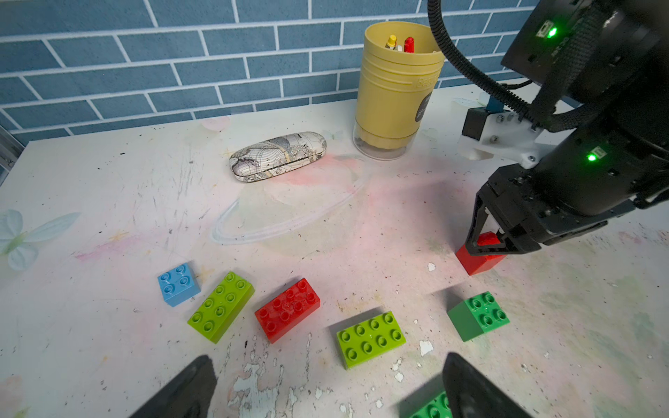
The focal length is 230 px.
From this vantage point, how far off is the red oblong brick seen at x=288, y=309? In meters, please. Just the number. 0.250
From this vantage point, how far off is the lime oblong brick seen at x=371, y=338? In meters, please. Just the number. 0.235
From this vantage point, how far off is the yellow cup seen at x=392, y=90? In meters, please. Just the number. 0.321
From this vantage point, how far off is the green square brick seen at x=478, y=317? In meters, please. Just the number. 0.234
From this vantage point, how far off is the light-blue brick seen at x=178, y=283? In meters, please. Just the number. 0.261
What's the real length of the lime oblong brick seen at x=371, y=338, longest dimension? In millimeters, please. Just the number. 65
